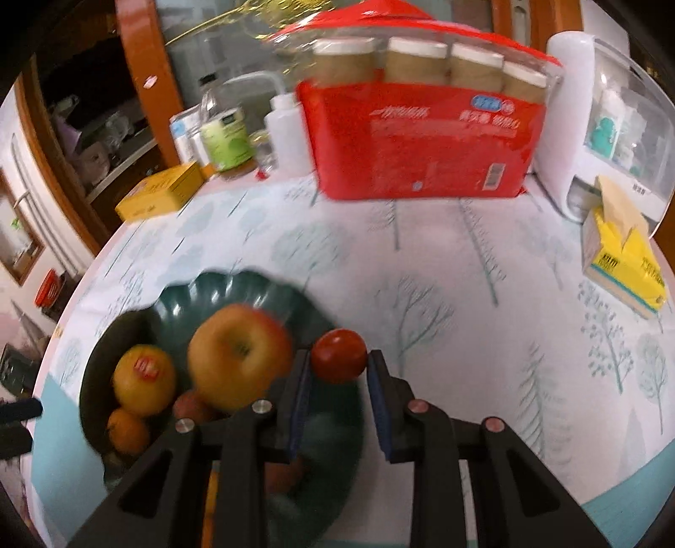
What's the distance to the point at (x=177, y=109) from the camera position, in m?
It's about 0.359 meters away.

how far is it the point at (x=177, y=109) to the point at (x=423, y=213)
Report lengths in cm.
Roughly 52.7 centimeters in a straight line.

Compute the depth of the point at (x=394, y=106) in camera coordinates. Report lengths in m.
I'd estimate 0.187 meters.

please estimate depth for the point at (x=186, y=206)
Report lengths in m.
I'd say 0.365 meters.

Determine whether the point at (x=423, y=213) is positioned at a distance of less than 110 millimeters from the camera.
no

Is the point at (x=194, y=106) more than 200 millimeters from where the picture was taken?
yes

